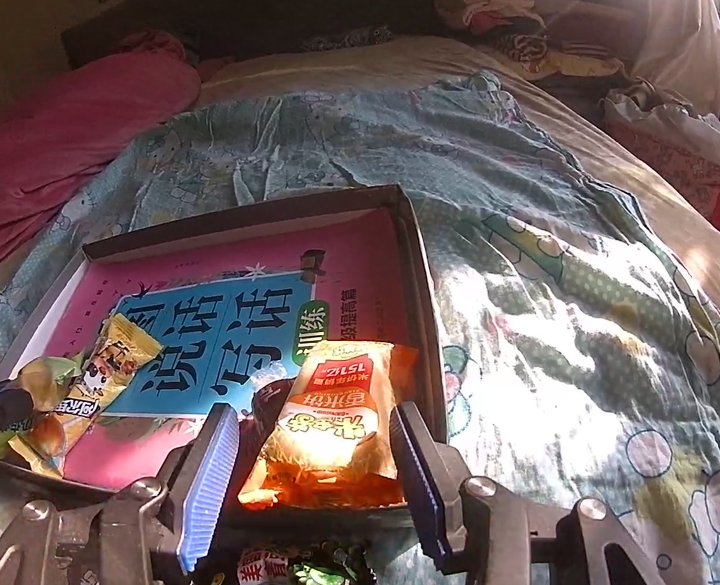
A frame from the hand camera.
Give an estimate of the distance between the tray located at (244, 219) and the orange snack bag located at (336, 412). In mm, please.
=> 213
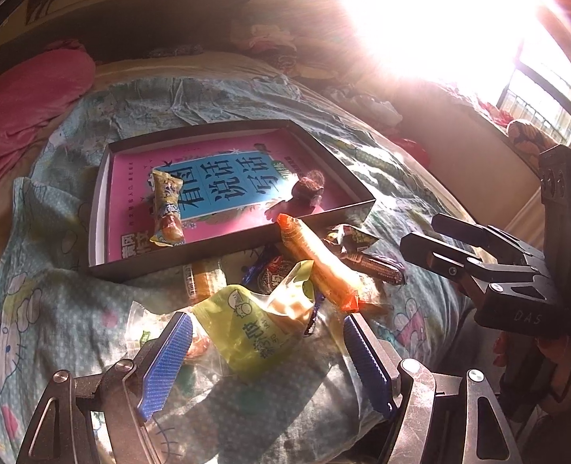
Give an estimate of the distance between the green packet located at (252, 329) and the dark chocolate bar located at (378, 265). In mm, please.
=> 141
